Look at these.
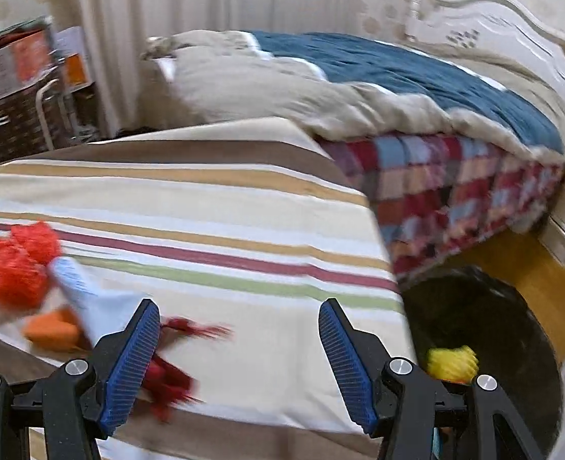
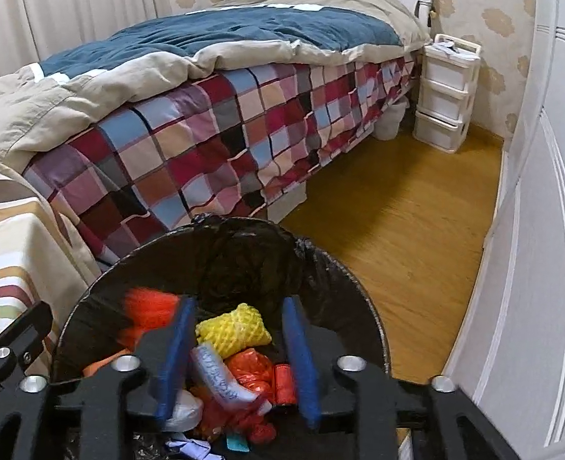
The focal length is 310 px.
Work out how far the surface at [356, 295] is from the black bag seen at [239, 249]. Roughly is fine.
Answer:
approximately 13cm
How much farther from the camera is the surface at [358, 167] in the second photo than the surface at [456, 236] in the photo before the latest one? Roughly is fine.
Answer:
59cm
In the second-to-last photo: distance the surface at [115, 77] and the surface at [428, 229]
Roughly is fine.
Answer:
approximately 182cm
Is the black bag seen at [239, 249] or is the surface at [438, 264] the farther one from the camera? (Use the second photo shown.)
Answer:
the surface at [438, 264]
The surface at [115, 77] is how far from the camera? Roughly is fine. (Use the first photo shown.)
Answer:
approximately 153cm
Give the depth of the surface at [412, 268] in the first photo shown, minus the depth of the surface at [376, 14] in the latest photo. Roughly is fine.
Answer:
-37cm
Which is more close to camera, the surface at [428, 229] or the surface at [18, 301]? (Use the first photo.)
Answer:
the surface at [18, 301]
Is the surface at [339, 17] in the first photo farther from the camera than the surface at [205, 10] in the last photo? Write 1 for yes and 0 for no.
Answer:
1
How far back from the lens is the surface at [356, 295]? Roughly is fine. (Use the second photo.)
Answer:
approximately 25cm
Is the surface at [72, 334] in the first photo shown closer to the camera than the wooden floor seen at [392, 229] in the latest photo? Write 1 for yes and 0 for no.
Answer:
1
